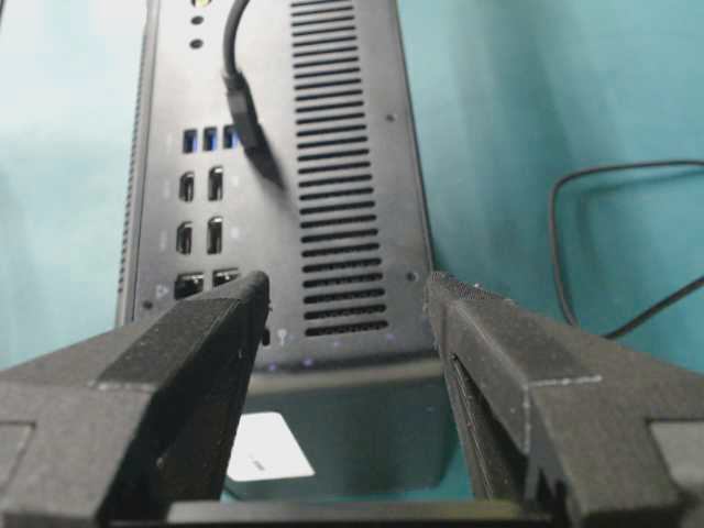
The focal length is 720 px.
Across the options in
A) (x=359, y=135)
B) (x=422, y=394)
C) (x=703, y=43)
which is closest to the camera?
(x=422, y=394)

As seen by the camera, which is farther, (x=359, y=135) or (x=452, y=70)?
(x=452, y=70)

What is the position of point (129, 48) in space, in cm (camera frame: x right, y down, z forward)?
(-18.0, -18.6, 58.9)

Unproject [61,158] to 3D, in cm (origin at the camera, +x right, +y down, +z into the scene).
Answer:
(-21.7, -8.8, 54.1)

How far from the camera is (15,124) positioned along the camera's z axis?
1.845 ft

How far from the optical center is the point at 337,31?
31.6 centimetres

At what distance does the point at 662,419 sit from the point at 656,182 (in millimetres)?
452

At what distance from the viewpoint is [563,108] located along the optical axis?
0.519 meters

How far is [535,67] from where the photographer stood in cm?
53.9

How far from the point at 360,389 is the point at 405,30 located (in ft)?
1.310

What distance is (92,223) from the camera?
50.7 cm

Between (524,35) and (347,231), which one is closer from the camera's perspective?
(347,231)

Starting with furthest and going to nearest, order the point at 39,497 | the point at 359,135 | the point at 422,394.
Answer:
the point at 359,135 → the point at 422,394 → the point at 39,497

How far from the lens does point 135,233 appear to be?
0.912 feet

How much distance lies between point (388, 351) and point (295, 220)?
0.064 meters

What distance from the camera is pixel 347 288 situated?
258mm

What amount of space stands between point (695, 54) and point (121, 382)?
1.846 feet

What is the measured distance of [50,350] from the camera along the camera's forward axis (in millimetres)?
465

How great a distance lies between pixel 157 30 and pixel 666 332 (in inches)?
13.08

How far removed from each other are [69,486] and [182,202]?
0.742ft

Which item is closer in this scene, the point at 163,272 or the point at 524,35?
the point at 163,272

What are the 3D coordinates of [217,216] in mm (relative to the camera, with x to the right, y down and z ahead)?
(-51, -23, 278)

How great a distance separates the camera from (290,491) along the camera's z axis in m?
0.373
